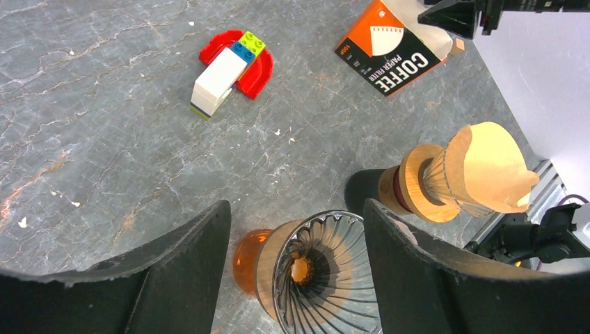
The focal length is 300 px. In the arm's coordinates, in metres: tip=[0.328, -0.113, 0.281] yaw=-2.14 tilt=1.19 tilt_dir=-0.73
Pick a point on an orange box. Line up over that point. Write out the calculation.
Orange box: at (392, 48)
Where the gripper would land: (217, 235)
Offset right in the picture ≈ 0.239 m
Offset up in the picture ≈ 0.291 m
Picture right, in the arm's axes = (cos(yaw), sin(yaw)) = (cos(-2.14), sin(-2.14)) = (-0.539, -0.842)
Picture up, in the arm's axes = (-sin(yaw), cos(yaw)) = (0.842, -0.539)
Move = offset right × picture right + offset up × picture up = 0.239 × (-0.539, -0.842) + 0.291 × (0.842, -0.539) = (0.116, -0.358) m
Goal = tip + move = (0.328, -0.113) + (0.116, -0.358) = (0.444, -0.471) m
Distance to move = √(0.116² + (-0.358)²) = 0.376 m
Lined up before the move (within 0.02 m)? 0.376 ≥ 0.02, so no
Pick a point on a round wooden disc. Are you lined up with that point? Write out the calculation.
Round wooden disc: at (437, 212)
Where the gripper would land: (217, 235)
Offset right in the picture ≈ 0.238 m
Offset up in the picture ≈ 0.023 m
Picture right, in the arm's axes = (cos(yaw), sin(yaw)) = (cos(-2.14), sin(-2.14)) = (-0.539, -0.842)
Picture up, in the arm's axes = (-sin(yaw), cos(yaw)) = (0.842, -0.539)
Move = offset right × picture right + offset up × picture up = 0.238 × (-0.539, -0.842) + 0.023 × (0.842, -0.539) = (-0.109, -0.213) m
Goal = tip + move = (0.328, -0.113) + (-0.109, -0.213) = (0.219, -0.326) m
Distance to move = √((-0.109)² + (-0.213)²) = 0.239 m
Lined up (within 0.02 m)? 0.239 ≥ 0.02, so no
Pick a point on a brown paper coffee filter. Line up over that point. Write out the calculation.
Brown paper coffee filter: at (490, 177)
Where the gripper would land: (217, 235)
Offset right in the picture ≈ 0.226 m
Offset up in the picture ≈ 0.046 m
Picture right, in the arm's axes = (cos(yaw), sin(yaw)) = (cos(-2.14), sin(-2.14)) = (-0.539, -0.842)
Picture up, in the arm's axes = (-sin(yaw), cos(yaw)) = (0.842, -0.539)
Move = offset right × picture right + offset up × picture up = 0.226 × (-0.539, -0.842) + 0.046 × (0.842, -0.539) = (-0.083, -0.215) m
Goal = tip + move = (0.328, -0.113) + (-0.083, -0.215) = (0.245, -0.328) m
Distance to move = √((-0.083)² + (-0.215)²) = 0.230 m
Lined up before the move (within 0.02 m)? 0.230 ≥ 0.02, so no
